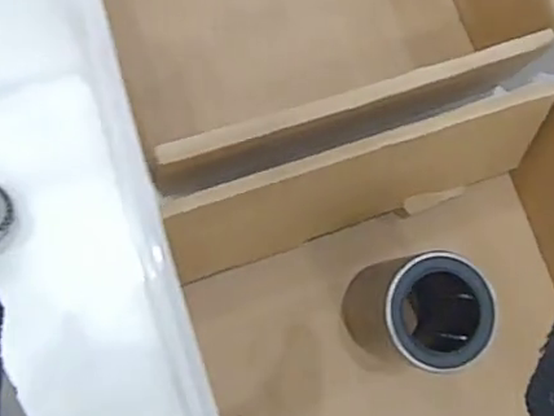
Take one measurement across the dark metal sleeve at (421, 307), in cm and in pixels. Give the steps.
True size ≈ 4.7 cm
Edge pixels: (403, 360), (441, 252)
Size in the image = √((441 − 403)² + (360 − 252)²) = 114 px
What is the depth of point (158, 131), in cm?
32.4
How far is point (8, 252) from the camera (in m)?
0.309
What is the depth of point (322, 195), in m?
0.284
